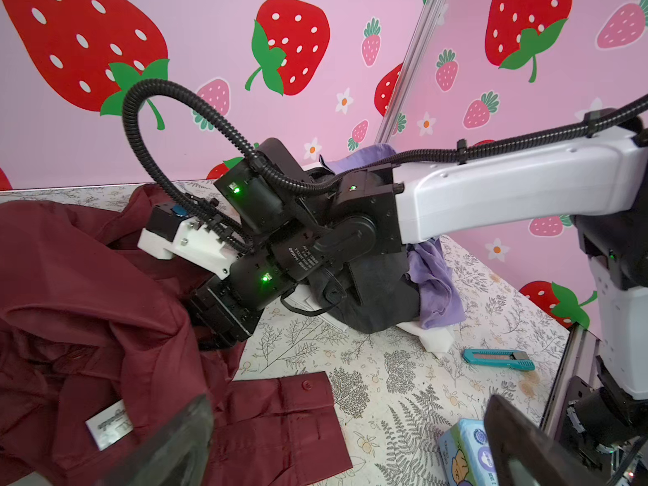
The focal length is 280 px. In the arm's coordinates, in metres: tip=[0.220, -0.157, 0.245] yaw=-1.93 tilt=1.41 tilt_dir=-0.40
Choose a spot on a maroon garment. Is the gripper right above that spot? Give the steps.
Maroon garment: pixel (79, 333)
Where the gripper would land: below the picture
Gap right in the picture ≈ -0.172 m
Gap up in the picture ≈ 0.087 m
Picture right, in the arm's axes = (cos(yaw), sin(yaw)) = (cos(-1.93), sin(-1.93)) = (-0.352, -0.936)
Picture up, in the arm's axes = (-sin(yaw), cos(yaw)) = (0.936, -0.352)
Move = gap right × picture right + gap up × picture up = -0.172 × (-0.352, -0.936) + 0.087 × (0.936, -0.352) = (0.142, 0.130) m
Target = tip + move = (0.220, -0.157) + (0.142, 0.130) = (0.362, -0.027) m
Distance to move = √(0.142² + 0.130²) = 0.193 m
Lined up (within 0.02 m)? 0.193 ≥ 0.02, so no
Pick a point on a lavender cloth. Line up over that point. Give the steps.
Lavender cloth: pixel (429, 271)
Where the gripper would land: below the picture
Gap right in the picture ≈ 0.178 m
Gap up in the picture ≈ 0.293 m
Picture right, in the arm's axes = (cos(yaw), sin(yaw)) = (cos(-1.93), sin(-1.93)) = (-0.352, -0.936)
Picture up, in the arm's axes = (-sin(yaw), cos(yaw)) = (0.936, -0.352)
Move = gap right × picture right + gap up × picture up = 0.178 × (-0.352, -0.936) + 0.293 × (0.936, -0.352) = (0.212, -0.270) m
Target = tip + move = (0.220, -0.157) + (0.212, -0.270) = (0.432, -0.427) m
Distance to move = √(0.212² + (-0.270)²) = 0.343 m
Lined up to begin with (within 0.02 m)? 0.343 ≥ 0.02, so no
